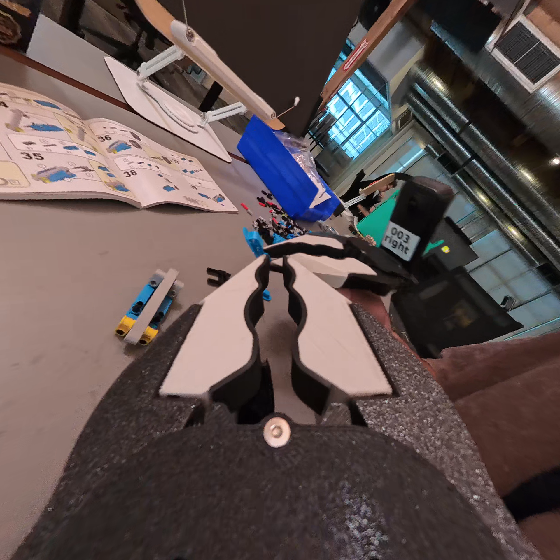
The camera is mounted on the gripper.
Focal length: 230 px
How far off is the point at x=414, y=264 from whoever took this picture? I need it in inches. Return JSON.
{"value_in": 9.9}
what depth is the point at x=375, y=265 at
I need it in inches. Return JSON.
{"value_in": 8.9}
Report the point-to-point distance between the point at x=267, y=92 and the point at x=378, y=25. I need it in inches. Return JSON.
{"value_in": 185.2}
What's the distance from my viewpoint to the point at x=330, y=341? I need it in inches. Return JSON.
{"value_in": 3.1}
